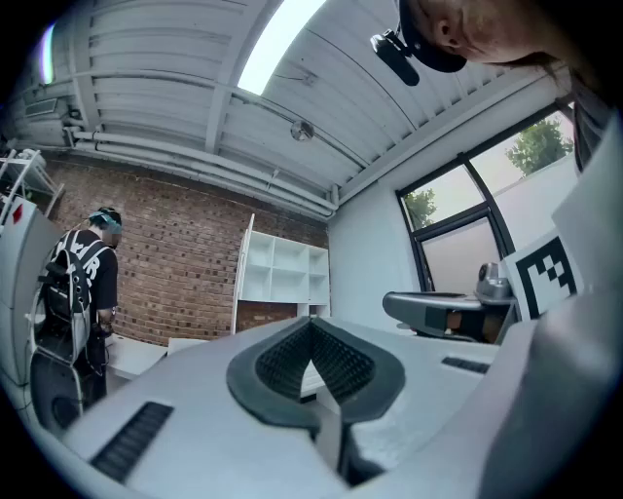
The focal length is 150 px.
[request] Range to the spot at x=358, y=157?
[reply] 166.5 cm.
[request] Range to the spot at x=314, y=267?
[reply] 186.2 cm.
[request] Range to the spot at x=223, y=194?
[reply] 161.3 cm.
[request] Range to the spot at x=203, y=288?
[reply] 122.2 cm.
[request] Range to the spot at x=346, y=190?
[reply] 209.8 cm.
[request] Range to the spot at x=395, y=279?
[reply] 138.2 cm.
